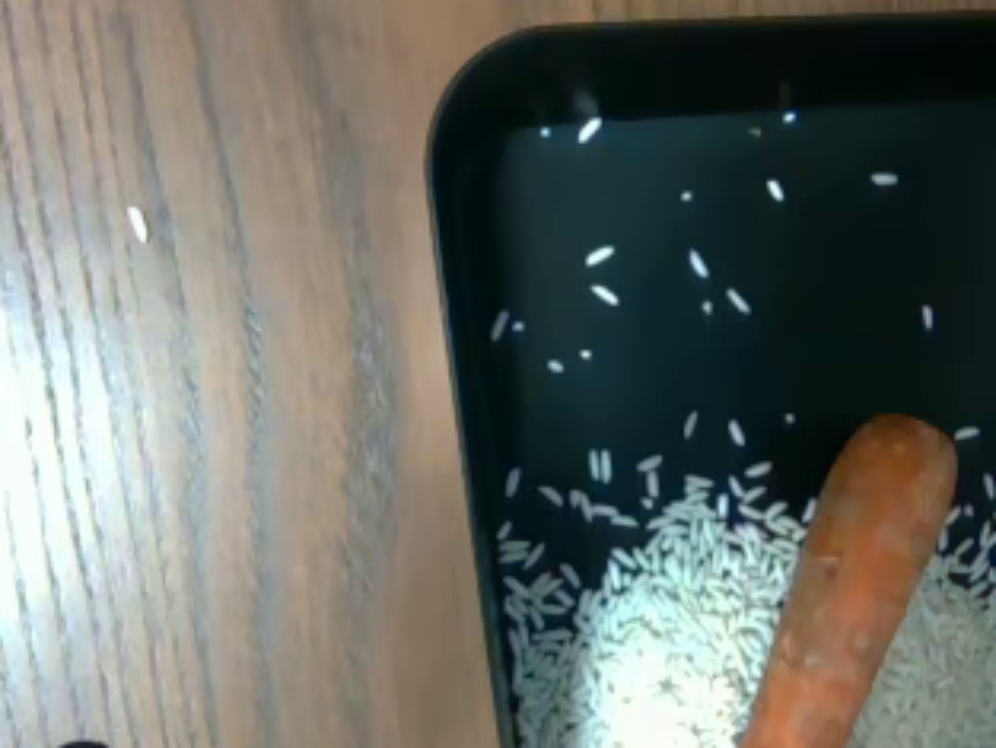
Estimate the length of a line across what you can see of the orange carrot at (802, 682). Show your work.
Actual span ≈ 2.2 cm
Edges: (766, 669), (862, 704)
Span in the image = √((862 − 766)² + (704 − 669)²) = 102 px
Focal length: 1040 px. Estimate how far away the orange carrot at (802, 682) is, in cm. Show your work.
Depth = focal length × actual span / span in the image = 1040 × 2.2 / 102 = 22.4 cm
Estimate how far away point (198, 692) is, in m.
0.22
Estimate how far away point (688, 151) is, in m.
0.23
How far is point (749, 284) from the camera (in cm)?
23.8
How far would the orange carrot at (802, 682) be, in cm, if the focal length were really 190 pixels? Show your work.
Depth = focal length × actual span / span in the image = 190 × 2.2 / 102 = 4.1 cm
